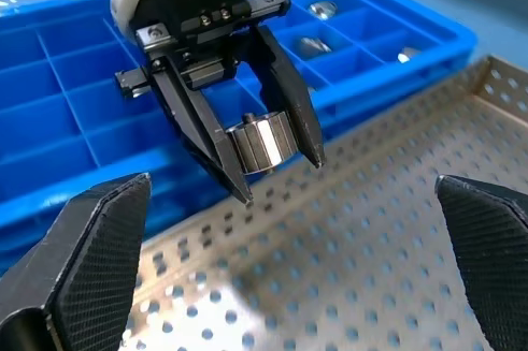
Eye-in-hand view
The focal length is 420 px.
Question: Would the metal roller located at (265, 142) make it through a 2 in-wide passage? (Y/N)
Answer: Y

